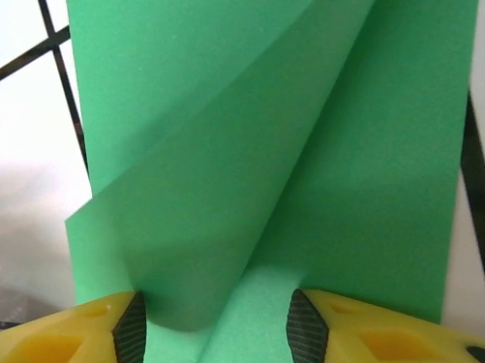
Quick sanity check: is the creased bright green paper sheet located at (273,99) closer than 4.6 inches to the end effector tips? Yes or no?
Yes
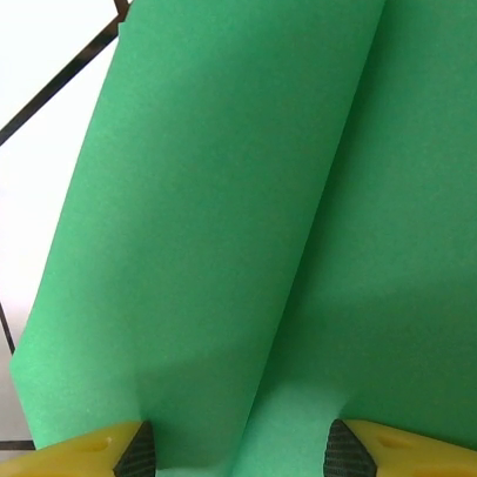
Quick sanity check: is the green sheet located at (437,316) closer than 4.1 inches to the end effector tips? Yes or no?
Yes
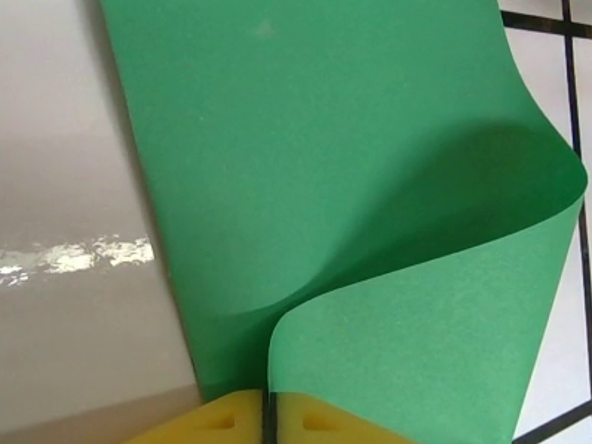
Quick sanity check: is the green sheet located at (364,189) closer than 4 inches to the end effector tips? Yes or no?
Yes
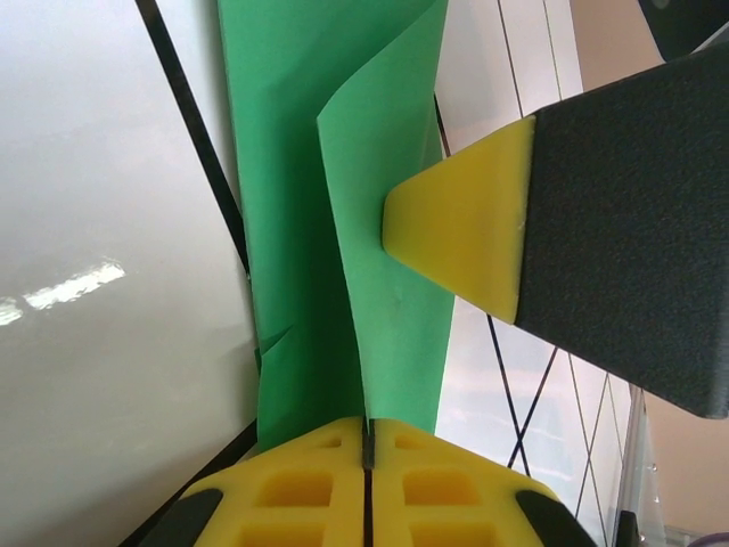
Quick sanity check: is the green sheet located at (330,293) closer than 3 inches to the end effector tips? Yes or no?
Yes
